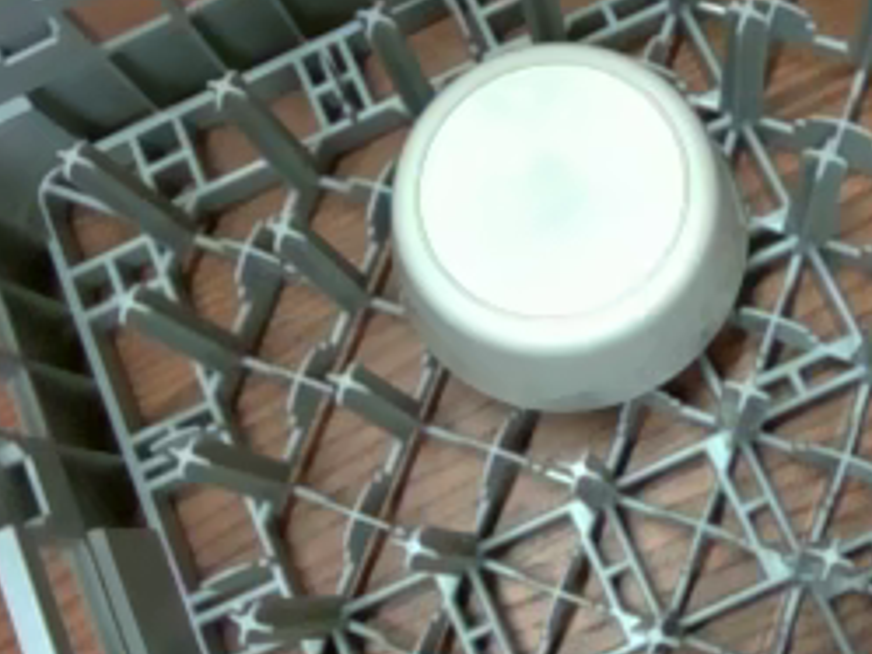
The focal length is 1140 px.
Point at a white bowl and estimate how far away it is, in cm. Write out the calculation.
Location: (569, 222)
Edges: (527, 52), (608, 403)
Size in the image = √((608 - 527)² + (403 - 52)²) = 360 px
Actual size ≈ 11.0 cm
Distance = focal length × actual size / size in the image = 1140 × 11.0 / 360 = 34.8 cm
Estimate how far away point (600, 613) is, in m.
0.40
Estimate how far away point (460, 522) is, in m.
0.41
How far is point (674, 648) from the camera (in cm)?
39.3
